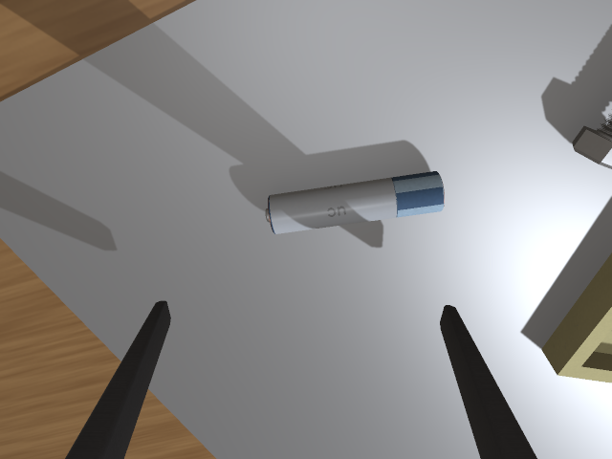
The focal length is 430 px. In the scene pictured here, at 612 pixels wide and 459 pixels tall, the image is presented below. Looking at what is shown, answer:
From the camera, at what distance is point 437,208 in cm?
10.7

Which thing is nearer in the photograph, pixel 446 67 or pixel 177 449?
pixel 446 67

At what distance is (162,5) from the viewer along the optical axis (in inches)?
3.62

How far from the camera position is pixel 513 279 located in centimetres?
13.3

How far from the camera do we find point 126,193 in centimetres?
11.5

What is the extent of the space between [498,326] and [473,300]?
0.016m

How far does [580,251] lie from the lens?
12.7 centimetres

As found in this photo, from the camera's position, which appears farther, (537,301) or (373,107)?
(537,301)

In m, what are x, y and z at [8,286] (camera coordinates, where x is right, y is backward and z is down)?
(-0.092, -0.133, 0.018)

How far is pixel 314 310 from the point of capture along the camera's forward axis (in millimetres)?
139

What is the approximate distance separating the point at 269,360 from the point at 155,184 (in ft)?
0.243

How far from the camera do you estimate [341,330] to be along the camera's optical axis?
144 millimetres

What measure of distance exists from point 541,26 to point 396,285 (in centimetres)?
7.7

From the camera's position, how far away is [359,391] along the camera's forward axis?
0.527ft

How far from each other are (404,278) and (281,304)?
0.130 feet

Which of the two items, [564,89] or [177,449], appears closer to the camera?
[564,89]

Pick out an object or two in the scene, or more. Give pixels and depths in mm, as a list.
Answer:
- battery [356,203]: 106 mm

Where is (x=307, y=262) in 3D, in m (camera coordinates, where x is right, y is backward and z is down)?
(0.000, -0.128, 0.010)
